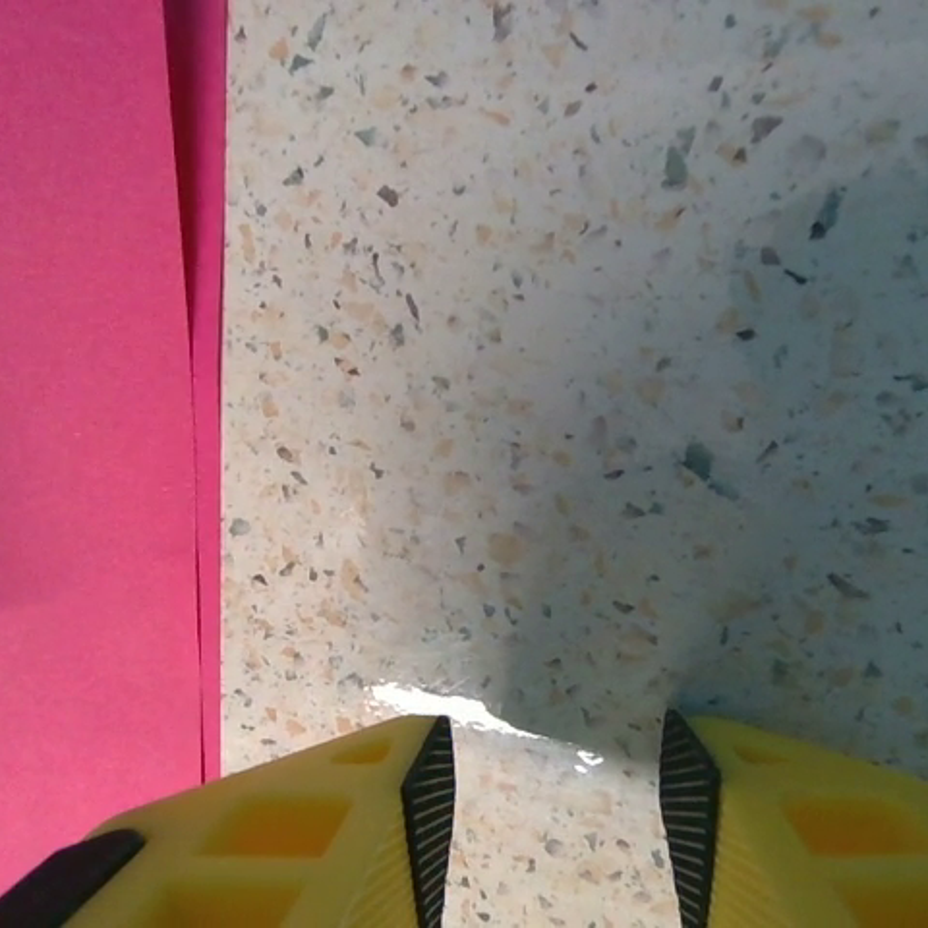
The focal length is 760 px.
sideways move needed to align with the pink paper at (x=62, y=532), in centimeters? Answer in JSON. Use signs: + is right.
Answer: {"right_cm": -8.2}
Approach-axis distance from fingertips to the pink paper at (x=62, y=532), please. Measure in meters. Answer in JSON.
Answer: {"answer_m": 0.038}
